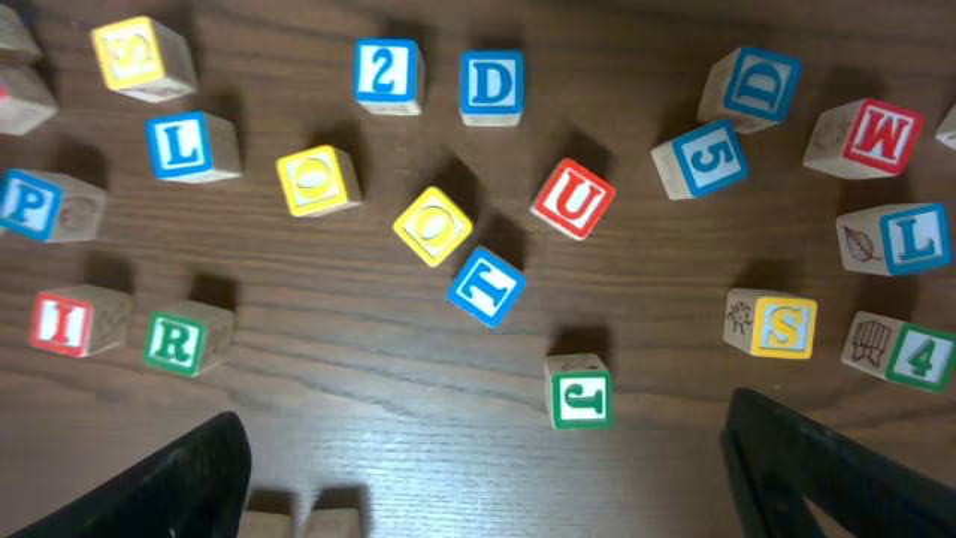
<question>Can I get the width of the red-faced cube seen at column 575, row 195, in cm?</question>
<answer>3.1</answer>
<question>Let's figure out how wide the yellow cube seen at column 433, row 224 is. Answer in cm.</question>
<answer>3.1</answer>
